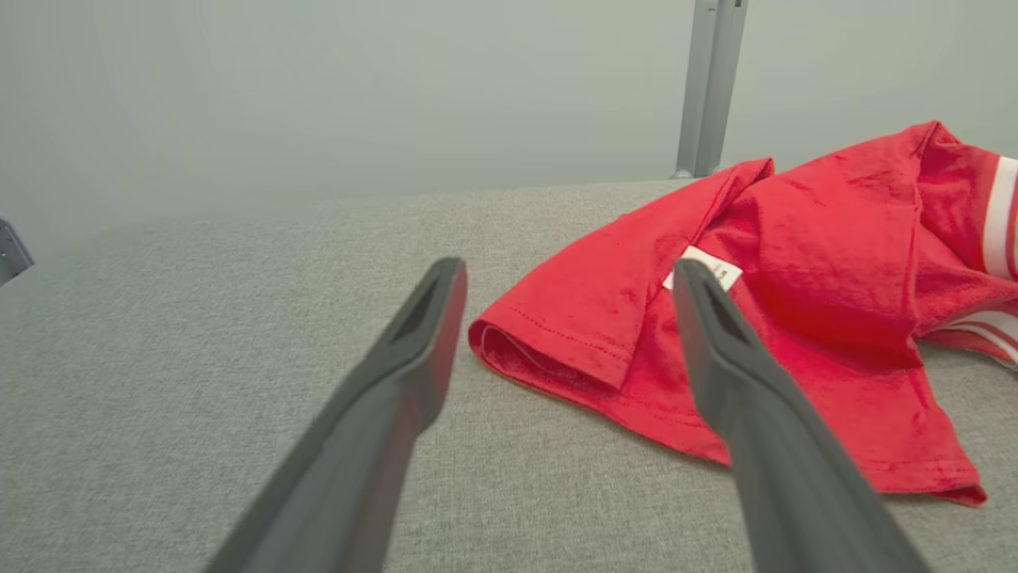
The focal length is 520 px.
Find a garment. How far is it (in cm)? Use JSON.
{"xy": [916, 240], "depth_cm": 23.2}
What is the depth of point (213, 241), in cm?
37.7
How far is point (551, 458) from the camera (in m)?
0.21
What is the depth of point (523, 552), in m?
0.18
